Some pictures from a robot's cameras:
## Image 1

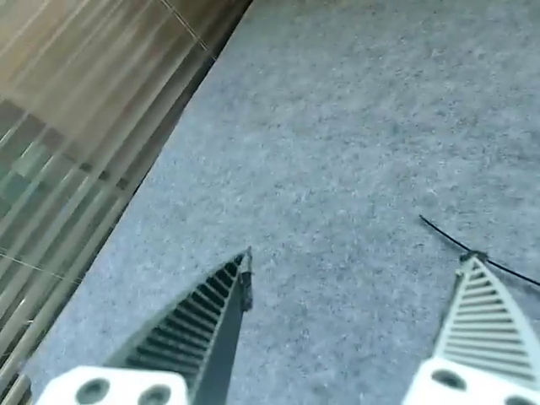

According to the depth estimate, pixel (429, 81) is 27cm from the camera.
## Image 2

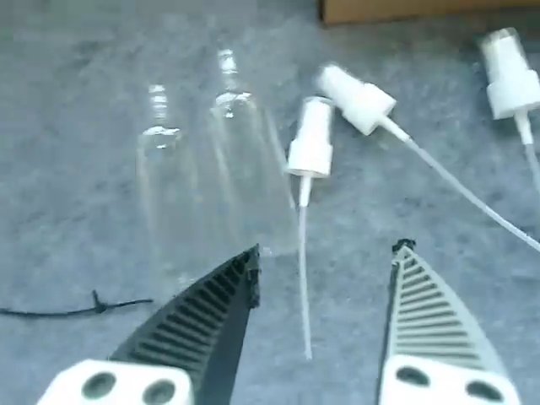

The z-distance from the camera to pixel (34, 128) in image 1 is 40cm.
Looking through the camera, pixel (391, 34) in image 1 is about 31cm away.
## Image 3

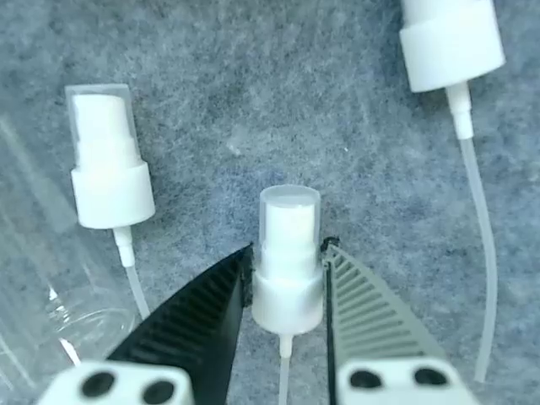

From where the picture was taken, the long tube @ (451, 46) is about 9cm away.
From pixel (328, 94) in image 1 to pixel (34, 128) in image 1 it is 30cm.
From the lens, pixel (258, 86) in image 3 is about 12cm away.
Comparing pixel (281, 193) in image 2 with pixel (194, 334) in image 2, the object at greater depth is pixel (281, 193) in image 2.
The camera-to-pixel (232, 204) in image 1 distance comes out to 33cm.
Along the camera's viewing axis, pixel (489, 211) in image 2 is 20cm out.
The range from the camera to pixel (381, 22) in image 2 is 21cm.
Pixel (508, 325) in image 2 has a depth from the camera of 19cm.
